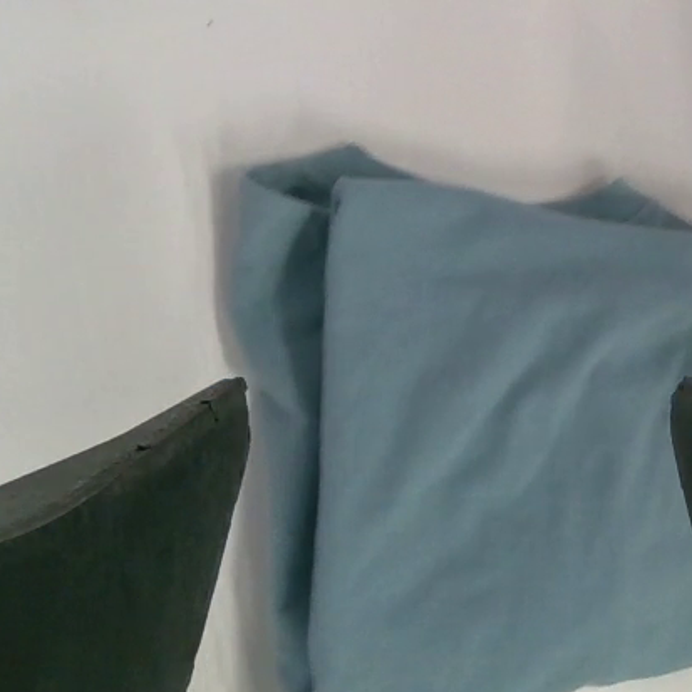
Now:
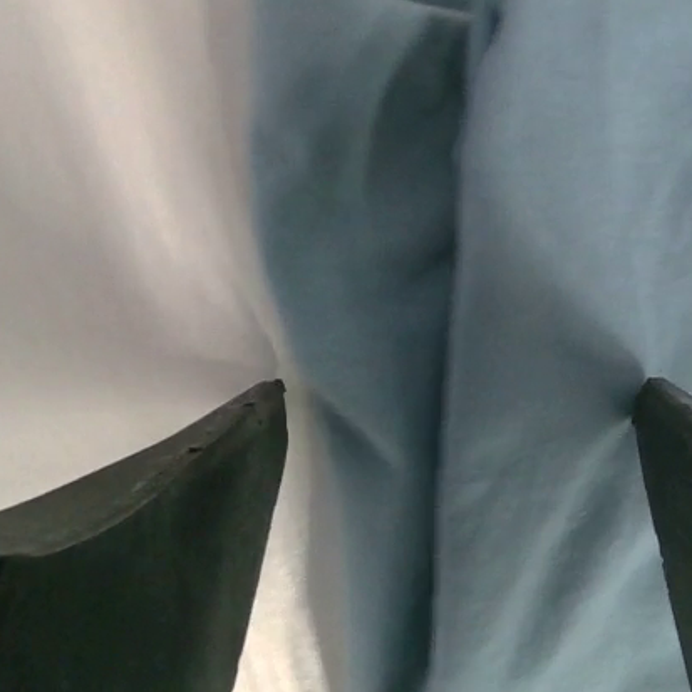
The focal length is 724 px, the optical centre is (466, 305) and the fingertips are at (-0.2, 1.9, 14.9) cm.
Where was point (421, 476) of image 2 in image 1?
[315, 423]
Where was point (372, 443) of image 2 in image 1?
[285, 408]
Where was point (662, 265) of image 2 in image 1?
[432, 324]
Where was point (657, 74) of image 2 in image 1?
[414, 236]
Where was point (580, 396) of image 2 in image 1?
[395, 381]
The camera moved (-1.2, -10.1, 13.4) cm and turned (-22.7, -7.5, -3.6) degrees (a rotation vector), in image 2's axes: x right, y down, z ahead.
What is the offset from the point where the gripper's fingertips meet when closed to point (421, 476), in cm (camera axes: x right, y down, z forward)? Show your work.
Same point in image 1: (315, 423)
Lens distortion: small
Without the rotation = (315, 423) rotated by (22.7, 7.5, 3.6) degrees = (413, 125)
Shift in y = 125 - 476 = -351 px
Pixels from centre = 125 - 305 = -180 px
Depth = (focal length * move down - pixels from centre * move ahead) / shift = (724 * (-10.1) - (-180) * 13.4) / (-351) = (-7312.4 - (-2412)) / (-351) = -4900.4 / (-351) = 14.0 cm
Right of the camera = (x - centre x) * depth / focal length = (421 - 466) * 14.0 / 724 = -0.9 cm
Down from the camera = (y - centre y) * depth / focal length = (476 - 305) * 14.0 / 724 = 3.3 cm
From the fingertips = (right, down, depth) - fingertips = (-0.9, 3.3, 14.0) - (-0.2, 1.9, 14.9) = (-0.7, 1.4, -0.9) cm
If I closed now, would that point be between the fingertips? yes
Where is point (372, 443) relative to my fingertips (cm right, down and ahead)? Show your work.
Same point in image 1: (285, 408)
Lens distortion: small
Without the rotation = (285, 408) rotated by (22.7, 7.5, 3.6) degrees = (384, 108)
Shift in y = 108 - 443 = -335 px
Pixels from centre = 108 - 305 = -197 px
Depth = (focal length * move down - pixels from centre * move ahead) / shift = (724 * (-10.1) - (-197) * 13.4) / (-335) = (-7312.4 - (-2639.8)) / (-335) = -4672.6 / (-335) = 13.9 cm
Right of the camera = (x - centre x) * depth / focal length = (372 - 466) * 13.9 / 724 = -1.8 cm
Down from the camera = (y - centre y) * depth / focal length = (443 - 305) * 13.9 / 724 = 2.6 cm
From the fingertips = (right, down, depth) - fingertips = (-1.8, 2.6, 13.9) - (-0.2, 1.9, 14.9) = (-1.6, 0.7, -1.0) cm
If I closed now, would that point be between the fingertips? yes
